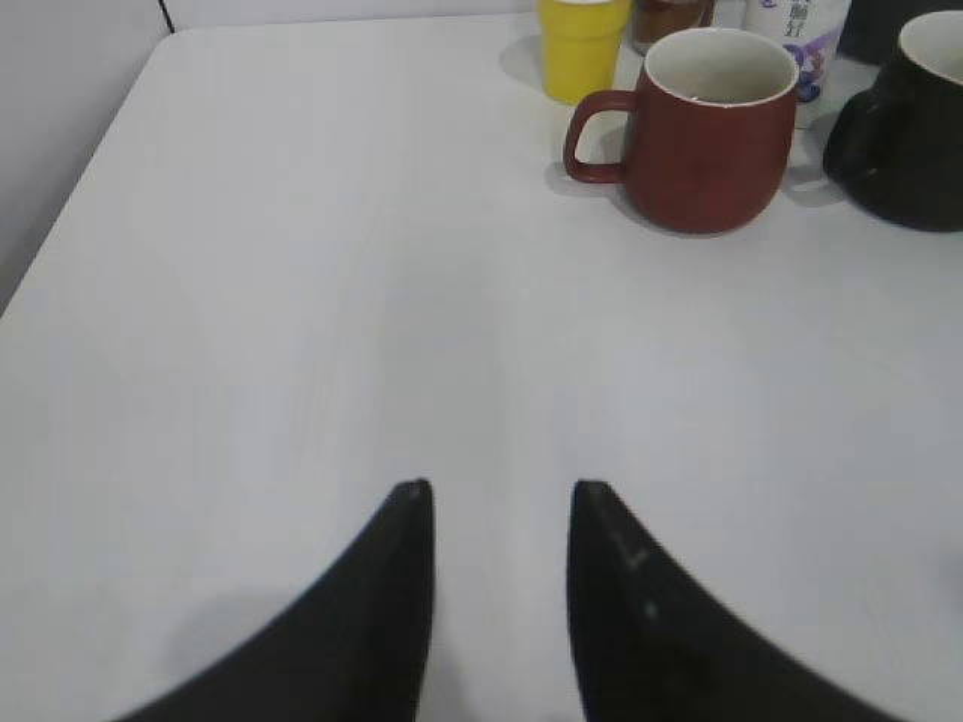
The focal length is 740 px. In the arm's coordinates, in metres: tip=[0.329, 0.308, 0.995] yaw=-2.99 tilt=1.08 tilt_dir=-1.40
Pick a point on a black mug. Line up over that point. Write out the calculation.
Black mug: pixel (917, 127)
Where the gripper would land: below the image
Error right in the image: about 0.212 m
Error up in the image: about 0.275 m
Image right, in the arm's axes = (cos(yaw), sin(yaw)) = (cos(-2.99), sin(-2.99)) = (-0.989, -0.151)
Image up, in the arm's axes = (-sin(yaw), cos(yaw)) = (0.151, -0.989)
Move = error right * image right + error up * image up = 0.212 * (-0.989, -0.151) + 0.275 * (0.151, -0.989) = (-0.168, -0.304) m
Target = tip + move = (0.329, 0.308) + (-0.168, -0.304) = (0.161, 0.004) m
Distance to move = sqrt((-0.168)^2 + (-0.304)^2) = 0.347 m
Already lined up (within 0.02 m)? 0.347 >= 0.02, so no
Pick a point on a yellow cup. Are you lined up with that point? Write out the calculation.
Yellow cup: pixel (583, 45)
Where the gripper would land: below the image
Error right in the image: about 0.056 m
Error up in the image: about 0.397 m
Image right, in the arm's axes = (cos(yaw), sin(yaw)) = (cos(-2.99), sin(-2.99)) = (-0.989, -0.151)
Image up, in the arm's axes = (-sin(yaw), cos(yaw)) = (0.151, -0.989)
Move = error right * image right + error up * image up = 0.056 * (-0.989, -0.151) + 0.397 * (0.151, -0.989) = (0.005, -0.401) m
Target = tip + move = (0.329, 0.308) + (0.005, -0.401) = (0.334, -0.093) m
Distance to move = sqrt(0.005^2 + (-0.401)^2) = 0.401 m
Lined up (within 0.02 m)? 0.401 >= 0.02, so no
